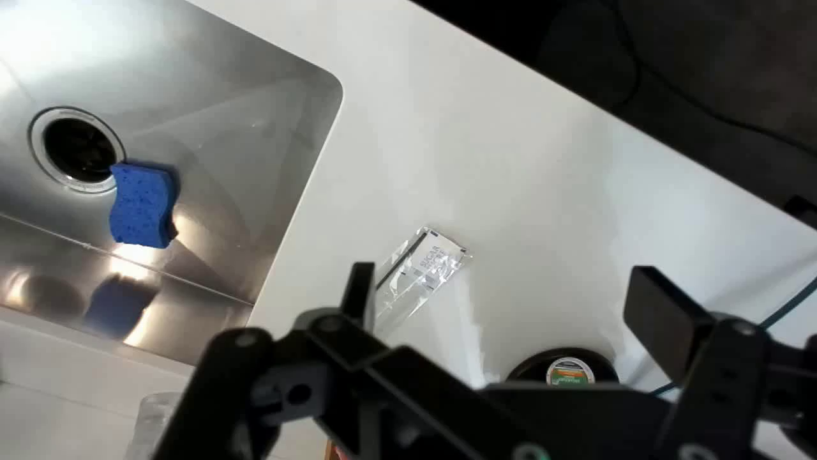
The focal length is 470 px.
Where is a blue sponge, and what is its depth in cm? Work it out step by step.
Position in the image: (145, 190)
Edge pixels: (114, 203), (172, 207)
Apparent size = sqrt((172 - 114)^2 + (207 - 203)^2) = 58 px
Physical size ≈ 7.7 cm
Depth = focal length * physical size / apparent size = 470 * 7.7 / 58 = 62.4 cm
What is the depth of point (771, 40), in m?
1.169
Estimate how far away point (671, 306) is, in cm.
13.2
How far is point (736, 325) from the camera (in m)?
0.116
